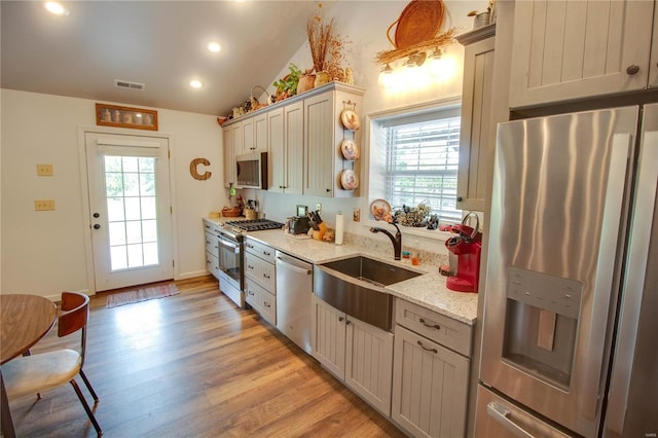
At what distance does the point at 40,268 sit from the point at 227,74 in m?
3.22

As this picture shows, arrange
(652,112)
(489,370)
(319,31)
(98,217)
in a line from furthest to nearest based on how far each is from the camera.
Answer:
1. (98,217)
2. (319,31)
3. (489,370)
4. (652,112)

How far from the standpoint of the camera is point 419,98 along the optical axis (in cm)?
242

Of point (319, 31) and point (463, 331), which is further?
point (319, 31)

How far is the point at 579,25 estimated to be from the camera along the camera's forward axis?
1092 mm

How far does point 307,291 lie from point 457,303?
1264 mm

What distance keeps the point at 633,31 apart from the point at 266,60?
11.5 feet

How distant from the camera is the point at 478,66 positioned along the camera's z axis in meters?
1.66

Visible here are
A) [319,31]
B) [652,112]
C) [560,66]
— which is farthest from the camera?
[319,31]

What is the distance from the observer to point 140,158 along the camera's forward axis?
4.27 m

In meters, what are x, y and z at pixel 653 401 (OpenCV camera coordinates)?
(1.00, 0.56, 0.98)

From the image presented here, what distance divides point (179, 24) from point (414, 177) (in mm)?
2687

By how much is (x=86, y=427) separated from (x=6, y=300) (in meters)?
0.94

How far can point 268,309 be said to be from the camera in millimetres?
3197

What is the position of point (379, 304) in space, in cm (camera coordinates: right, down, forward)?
(31, 52, 192)

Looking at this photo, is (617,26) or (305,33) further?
(305,33)

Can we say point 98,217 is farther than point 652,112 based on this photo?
Yes

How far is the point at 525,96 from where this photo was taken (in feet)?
4.06

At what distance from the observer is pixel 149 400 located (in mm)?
2229

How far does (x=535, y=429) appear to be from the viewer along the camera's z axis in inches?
48.6

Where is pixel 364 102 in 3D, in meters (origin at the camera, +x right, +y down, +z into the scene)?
(0.32, -1.06, 2.88)

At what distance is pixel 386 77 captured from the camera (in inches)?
102

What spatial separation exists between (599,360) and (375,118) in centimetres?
226
